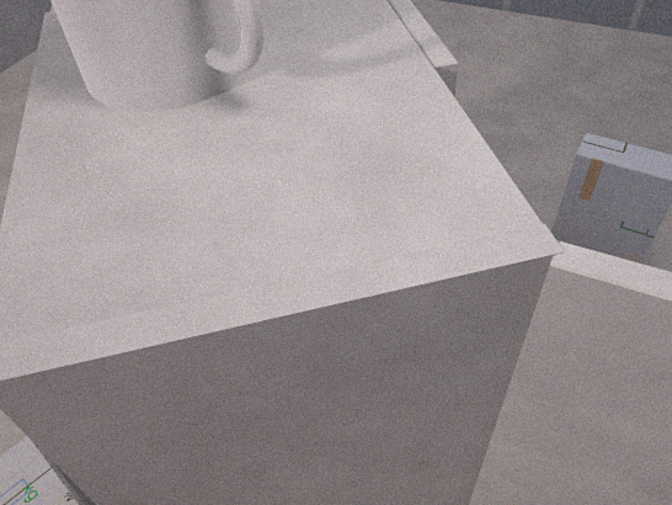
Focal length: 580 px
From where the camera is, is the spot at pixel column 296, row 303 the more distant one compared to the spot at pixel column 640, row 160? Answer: no
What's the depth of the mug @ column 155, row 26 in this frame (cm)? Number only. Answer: 26.0
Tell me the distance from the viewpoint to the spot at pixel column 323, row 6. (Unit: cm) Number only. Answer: 36.1
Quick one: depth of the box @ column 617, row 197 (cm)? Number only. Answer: 51.2
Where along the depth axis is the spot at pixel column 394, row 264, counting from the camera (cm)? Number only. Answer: 21.4
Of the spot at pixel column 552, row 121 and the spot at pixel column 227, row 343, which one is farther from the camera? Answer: spot at pixel column 552, row 121
